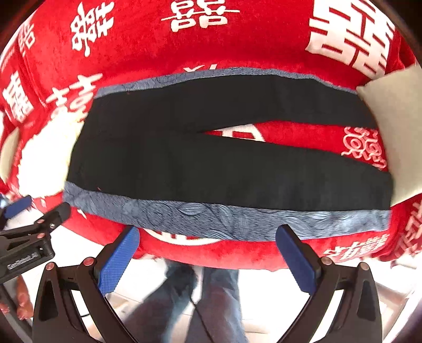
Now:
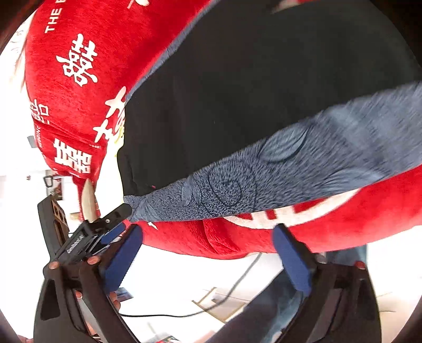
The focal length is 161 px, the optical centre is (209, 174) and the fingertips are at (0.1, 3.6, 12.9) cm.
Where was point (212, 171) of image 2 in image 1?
[150, 204]
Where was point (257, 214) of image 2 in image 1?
[165, 233]
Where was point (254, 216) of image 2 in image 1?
[163, 234]
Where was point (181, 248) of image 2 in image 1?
[99, 236]
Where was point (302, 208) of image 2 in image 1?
[190, 238]
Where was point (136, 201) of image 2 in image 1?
[77, 190]
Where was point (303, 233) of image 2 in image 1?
[188, 250]
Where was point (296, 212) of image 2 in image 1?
[186, 239]
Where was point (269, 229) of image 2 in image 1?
[170, 243]
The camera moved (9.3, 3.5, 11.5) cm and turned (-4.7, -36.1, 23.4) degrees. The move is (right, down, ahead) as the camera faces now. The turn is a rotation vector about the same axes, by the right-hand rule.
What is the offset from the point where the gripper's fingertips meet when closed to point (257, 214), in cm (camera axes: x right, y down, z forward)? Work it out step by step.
Same point in image 1: (165, 233)
Lens distortion: too large to triangulate
Depth ~ 16.1 cm
Right of the camera ~ 5.0 cm
Down from the camera ~ 4.2 cm
From the fingertips = (right, down, depth) - fingertips = (5.0, 4.2, 16.1) - (0.1, 3.6, 12.9) = (4.9, 0.6, 3.2) cm
Is that point where the fingertips would close? no
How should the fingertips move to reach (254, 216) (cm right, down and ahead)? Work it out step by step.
Same point in image 1: (163, 234)
Lens distortion: too large to triangulate
Depth ~ 16.4 cm
Right of the camera ~ 4.9 cm
Down from the camera ~ 4.5 cm
From the fingertips = (right, down, depth) - fingertips = (4.9, 4.5, 16.4) - (0.1, 3.6, 12.9) = (4.8, 0.9, 3.5) cm
Is that point where the fingertips would close? no
